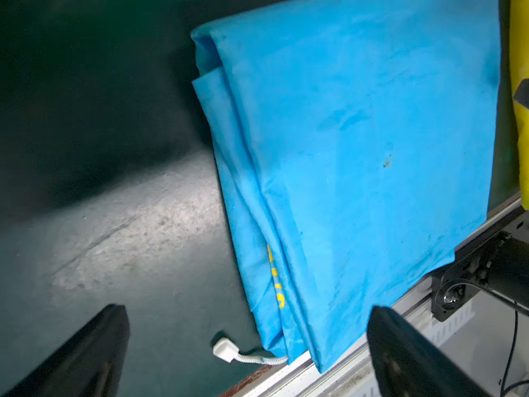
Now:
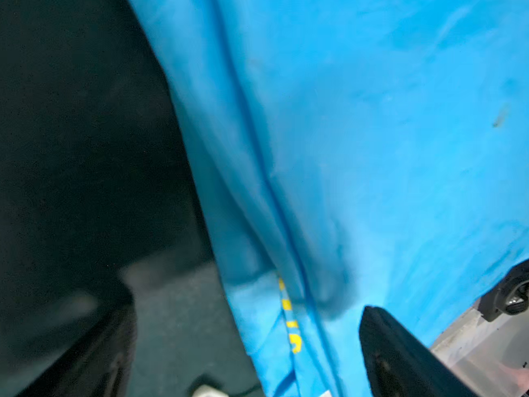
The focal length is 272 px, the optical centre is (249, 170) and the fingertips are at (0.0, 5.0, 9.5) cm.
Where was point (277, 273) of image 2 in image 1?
[268, 251]
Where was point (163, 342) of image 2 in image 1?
[200, 300]
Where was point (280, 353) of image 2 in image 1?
[271, 310]
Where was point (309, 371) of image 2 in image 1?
[291, 325]
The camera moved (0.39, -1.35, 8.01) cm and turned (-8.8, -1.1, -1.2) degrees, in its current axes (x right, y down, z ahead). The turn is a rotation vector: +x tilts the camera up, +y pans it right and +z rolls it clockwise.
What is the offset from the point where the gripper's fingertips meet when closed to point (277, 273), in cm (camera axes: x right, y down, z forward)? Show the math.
Match in image 1: (268, 251)
Lens distortion: small
With the camera's turn undone = (268, 251) rotated by (8.8, 1.1, 1.2) degrees = (271, 208)
Shift in y = 208 − 273 = -65 px
Pixels from centre = 208 − 170 = 38 px
Depth = (focal length × move down − pixels from centre × move ahead) / shift = (272 × (-1.35) − 38 × 8.01) / (-65) = (-367.2 − 304.38) / (-65) = -671.58 / (-65) = 10.3 cm
Right of the camera ≈ 1.1 cm
Down from the camera ≈ 3.7 cm
Offset = (right, down, depth) − fingertips = (1.1, 3.7, 10.3) − (0.0, 5.0, 9.5) = (1.1, -1.3, 0.8) cm
Between the fingers? maybe
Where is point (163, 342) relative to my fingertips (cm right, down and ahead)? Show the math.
Match in image 1: (200, 300)
Lens distortion: small
With the camera's turn undone = (200, 300) rotated by (8.8, 1.1, 1.2) degrees = (206, 251)
Shift in y = 251 − 342 = -91 px
Pixels from centre = 251 − 170 = 81 px
Depth = (focal length × move down − pixels from centre × move ahead) / shift = (272 × (-1.35) − 81 × 8.01) / (-91) = (-367.2 − 648.81) / (-91) = -1016.01 / (-91) = 11.2 cm
Right of the camera ≈ -3.5 cm
Down from the camera ≈ 6.6 cm
Offset = (right, down, depth) − fingertips = (-3.5, 6.6, 11.2) − (0.0, 5.0, 9.5) = (-3.5, 1.6, 1.7) cm
Between the fingers? no
